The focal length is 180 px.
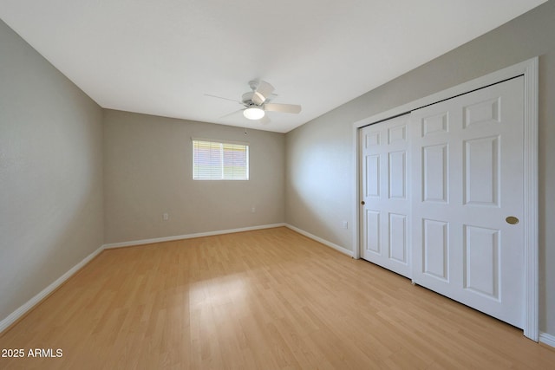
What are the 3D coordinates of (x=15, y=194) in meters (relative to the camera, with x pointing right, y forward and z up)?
(-2.31, 1.58, -0.08)

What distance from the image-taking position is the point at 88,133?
9.06ft

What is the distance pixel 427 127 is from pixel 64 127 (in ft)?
14.1

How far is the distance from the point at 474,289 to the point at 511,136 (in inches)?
54.9

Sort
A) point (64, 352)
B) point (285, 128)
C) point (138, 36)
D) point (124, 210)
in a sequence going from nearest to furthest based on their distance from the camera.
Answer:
point (64, 352) < point (138, 36) < point (124, 210) < point (285, 128)

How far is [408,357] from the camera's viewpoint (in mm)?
1232

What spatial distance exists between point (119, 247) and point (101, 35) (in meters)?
3.30

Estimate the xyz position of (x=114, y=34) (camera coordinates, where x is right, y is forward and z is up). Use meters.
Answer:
(-1.45, 1.59, 1.33)

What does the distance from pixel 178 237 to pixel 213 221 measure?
2.49 feet

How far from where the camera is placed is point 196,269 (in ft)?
8.27

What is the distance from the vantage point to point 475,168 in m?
1.66

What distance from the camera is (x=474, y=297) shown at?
167 cm

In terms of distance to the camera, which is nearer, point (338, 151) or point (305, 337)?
point (305, 337)

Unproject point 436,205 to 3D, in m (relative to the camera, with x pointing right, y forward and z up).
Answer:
(1.71, 1.93, -0.22)

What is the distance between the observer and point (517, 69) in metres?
1.42

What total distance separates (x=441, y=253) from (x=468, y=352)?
34.2 inches

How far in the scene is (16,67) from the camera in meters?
1.60

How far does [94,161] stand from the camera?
2.90 metres

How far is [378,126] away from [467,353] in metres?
2.37

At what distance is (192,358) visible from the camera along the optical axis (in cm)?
122

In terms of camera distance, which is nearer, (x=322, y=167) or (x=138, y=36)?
(x=138, y=36)

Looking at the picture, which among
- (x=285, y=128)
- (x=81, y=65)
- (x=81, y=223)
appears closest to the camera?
(x=81, y=65)
